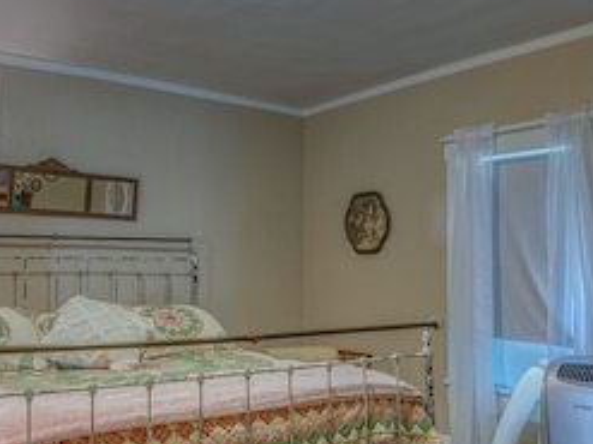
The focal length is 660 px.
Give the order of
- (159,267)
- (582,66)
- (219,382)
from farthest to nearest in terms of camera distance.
(159,267)
(582,66)
(219,382)

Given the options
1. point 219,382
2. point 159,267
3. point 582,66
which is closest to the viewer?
point 219,382

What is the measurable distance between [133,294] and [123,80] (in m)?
1.50

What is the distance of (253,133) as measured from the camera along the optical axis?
17.9ft

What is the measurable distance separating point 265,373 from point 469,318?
193 cm

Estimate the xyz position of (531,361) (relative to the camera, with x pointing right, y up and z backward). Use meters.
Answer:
(1.44, -0.88, -4.10)

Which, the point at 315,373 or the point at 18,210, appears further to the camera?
the point at 18,210

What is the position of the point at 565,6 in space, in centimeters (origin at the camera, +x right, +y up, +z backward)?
(136, 108, -365)

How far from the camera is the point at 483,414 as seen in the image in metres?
4.14

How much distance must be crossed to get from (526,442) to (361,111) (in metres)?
2.70

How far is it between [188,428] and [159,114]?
3.13 meters

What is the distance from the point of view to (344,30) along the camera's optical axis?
12.9 ft

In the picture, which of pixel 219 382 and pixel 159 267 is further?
pixel 159 267

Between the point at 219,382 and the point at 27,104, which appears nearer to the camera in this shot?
the point at 219,382

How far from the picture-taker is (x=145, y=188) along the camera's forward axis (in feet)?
15.8

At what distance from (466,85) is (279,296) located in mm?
2168

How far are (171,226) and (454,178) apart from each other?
2.04 metres

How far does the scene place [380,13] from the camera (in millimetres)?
3707

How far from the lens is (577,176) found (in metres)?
3.83

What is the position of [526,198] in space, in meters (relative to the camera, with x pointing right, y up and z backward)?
(1.40, 0.12, -4.19)

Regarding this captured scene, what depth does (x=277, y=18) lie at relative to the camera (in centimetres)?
374

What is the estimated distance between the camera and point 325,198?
218 inches

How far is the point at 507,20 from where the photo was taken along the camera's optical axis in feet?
12.6
